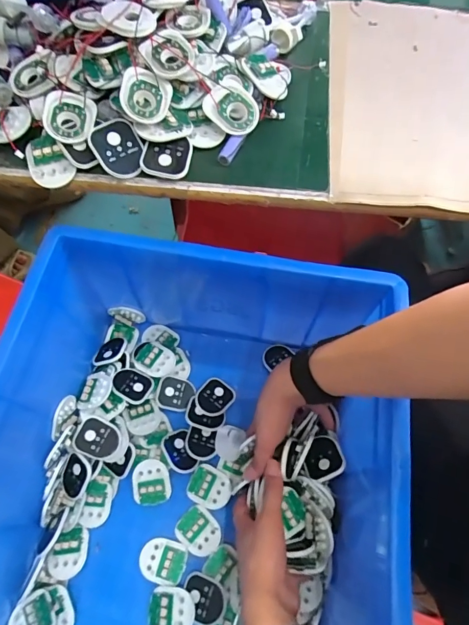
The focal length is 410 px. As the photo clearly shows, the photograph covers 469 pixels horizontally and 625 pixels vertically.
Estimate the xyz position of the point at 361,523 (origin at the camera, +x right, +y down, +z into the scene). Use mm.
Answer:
(146, 241, 465)

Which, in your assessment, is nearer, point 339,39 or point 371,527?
point 371,527

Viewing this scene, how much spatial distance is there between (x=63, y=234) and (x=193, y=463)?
34.7 centimetres

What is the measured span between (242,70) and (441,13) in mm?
306

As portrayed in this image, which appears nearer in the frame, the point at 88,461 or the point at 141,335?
the point at 88,461

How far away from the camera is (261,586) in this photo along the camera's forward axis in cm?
36.9

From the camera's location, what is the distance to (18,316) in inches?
17.59

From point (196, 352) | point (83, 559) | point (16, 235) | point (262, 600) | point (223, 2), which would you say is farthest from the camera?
point (16, 235)

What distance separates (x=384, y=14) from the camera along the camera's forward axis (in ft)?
1.751

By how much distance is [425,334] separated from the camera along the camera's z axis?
304 millimetres

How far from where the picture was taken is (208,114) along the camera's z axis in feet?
1.425

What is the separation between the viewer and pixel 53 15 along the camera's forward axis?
1.424 ft

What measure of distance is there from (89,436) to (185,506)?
0.539ft

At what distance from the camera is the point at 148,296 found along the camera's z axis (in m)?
0.593

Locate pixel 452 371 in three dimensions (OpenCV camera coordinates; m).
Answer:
(0.164, 0.045, 0.305)

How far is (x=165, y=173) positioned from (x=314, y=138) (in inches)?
6.89

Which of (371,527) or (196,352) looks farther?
(196,352)

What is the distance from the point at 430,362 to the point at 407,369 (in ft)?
0.063

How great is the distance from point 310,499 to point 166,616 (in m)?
0.228

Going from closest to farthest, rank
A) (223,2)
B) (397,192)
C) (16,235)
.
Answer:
1. (397,192)
2. (223,2)
3. (16,235)

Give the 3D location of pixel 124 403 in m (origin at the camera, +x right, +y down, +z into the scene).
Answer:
(-0.155, 0.128, 0.573)

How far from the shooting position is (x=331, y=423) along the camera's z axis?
0.535 m

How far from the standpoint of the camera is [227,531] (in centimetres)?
54.5
